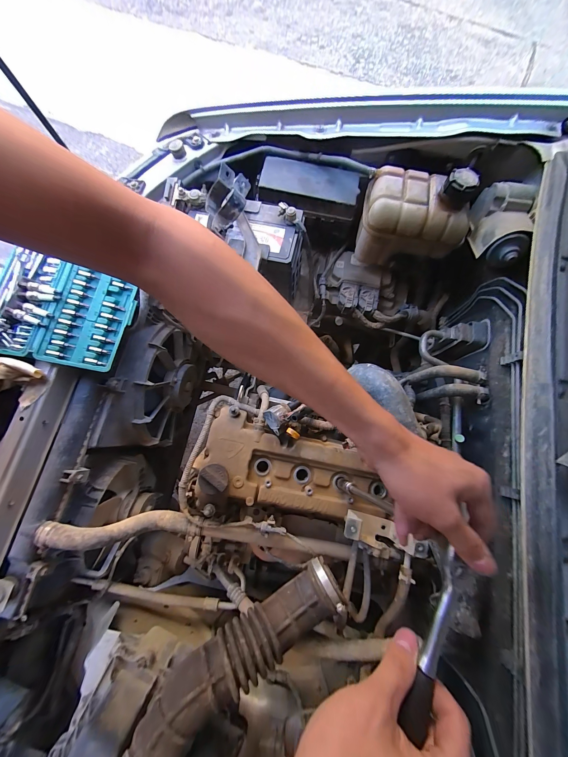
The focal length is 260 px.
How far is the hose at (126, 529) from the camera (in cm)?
47.5
